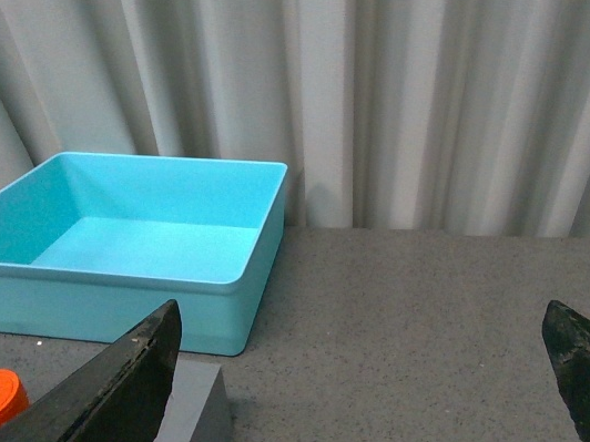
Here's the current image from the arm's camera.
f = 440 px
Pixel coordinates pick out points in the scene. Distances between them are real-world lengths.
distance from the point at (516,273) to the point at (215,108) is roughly 42 cm
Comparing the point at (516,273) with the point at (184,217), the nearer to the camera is the point at (516,273).
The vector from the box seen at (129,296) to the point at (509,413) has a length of 34 cm.
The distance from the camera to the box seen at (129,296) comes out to 40 cm.
